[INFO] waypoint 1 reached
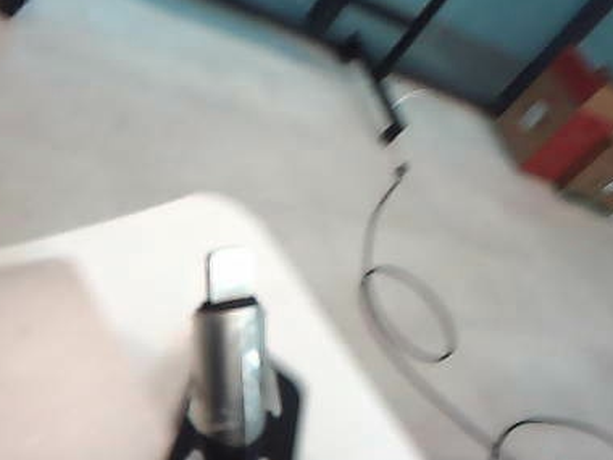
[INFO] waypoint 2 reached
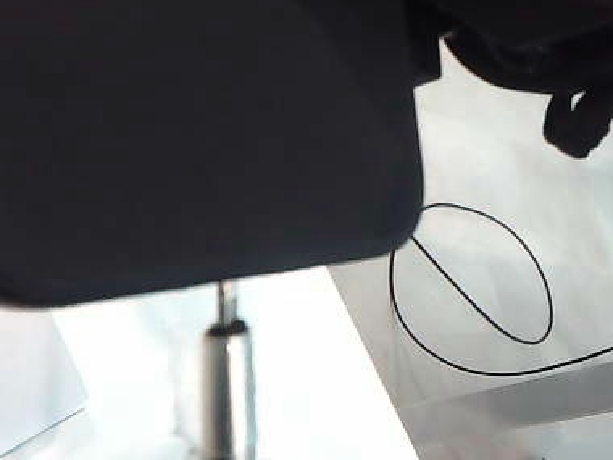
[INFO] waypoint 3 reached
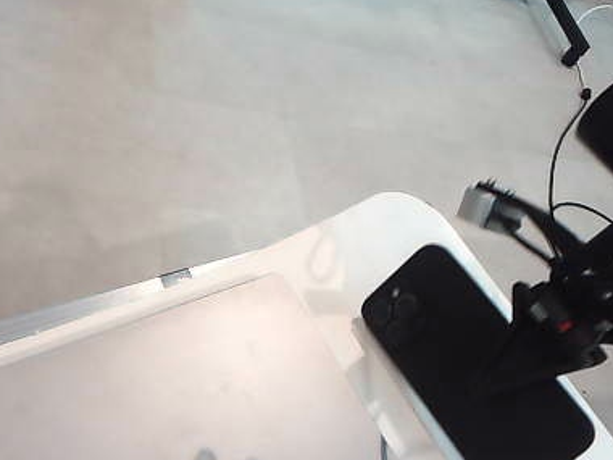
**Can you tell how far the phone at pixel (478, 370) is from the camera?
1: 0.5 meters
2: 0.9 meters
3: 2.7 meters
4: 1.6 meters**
1

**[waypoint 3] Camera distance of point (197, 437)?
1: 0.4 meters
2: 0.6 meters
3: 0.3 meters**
1

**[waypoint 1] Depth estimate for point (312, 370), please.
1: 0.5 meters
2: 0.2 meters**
1

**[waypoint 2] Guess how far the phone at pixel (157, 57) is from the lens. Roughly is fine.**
0.1 meters

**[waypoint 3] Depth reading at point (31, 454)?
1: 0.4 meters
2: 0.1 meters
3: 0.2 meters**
1

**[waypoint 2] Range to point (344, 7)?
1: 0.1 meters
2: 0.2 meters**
1

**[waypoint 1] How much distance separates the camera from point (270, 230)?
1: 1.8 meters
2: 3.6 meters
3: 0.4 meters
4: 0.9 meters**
1

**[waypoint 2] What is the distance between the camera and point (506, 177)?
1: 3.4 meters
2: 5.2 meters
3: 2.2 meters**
3

